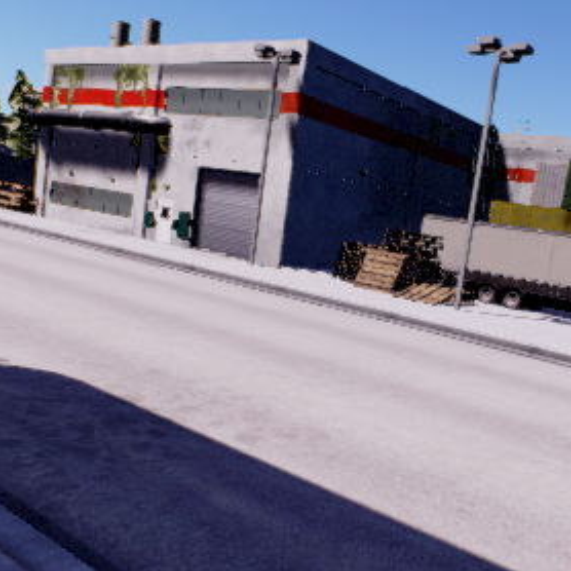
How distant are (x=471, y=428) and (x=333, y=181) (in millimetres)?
26314

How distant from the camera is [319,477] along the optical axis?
781 cm

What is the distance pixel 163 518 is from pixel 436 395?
280 inches

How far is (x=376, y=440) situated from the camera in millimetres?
9340

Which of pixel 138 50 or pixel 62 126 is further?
pixel 62 126

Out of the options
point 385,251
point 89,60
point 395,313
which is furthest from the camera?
point 89,60

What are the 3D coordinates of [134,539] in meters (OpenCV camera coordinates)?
(-1.29, 2.27, 6.06)

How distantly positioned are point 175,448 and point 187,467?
0.58 m

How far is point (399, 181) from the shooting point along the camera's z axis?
40.0 m

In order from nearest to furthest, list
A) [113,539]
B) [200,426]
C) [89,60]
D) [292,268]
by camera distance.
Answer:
[113,539] < [200,426] < [292,268] < [89,60]

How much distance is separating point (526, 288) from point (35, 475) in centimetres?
2498

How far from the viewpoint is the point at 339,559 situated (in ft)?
19.5

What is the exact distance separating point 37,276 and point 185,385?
11791mm

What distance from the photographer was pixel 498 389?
13405 millimetres

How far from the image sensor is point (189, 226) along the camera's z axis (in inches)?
1499

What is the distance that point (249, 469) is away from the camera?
788cm

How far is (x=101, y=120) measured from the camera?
4145 cm

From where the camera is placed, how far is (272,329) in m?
17.2

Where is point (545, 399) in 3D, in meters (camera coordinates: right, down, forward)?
(5.45, 2.38, 12.96)

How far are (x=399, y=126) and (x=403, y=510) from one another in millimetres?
34575

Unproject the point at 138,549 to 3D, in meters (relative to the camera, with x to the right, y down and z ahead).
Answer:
(-1.22, 2.30, 5.89)

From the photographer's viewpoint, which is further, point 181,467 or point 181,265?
point 181,265

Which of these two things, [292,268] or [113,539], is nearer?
[113,539]
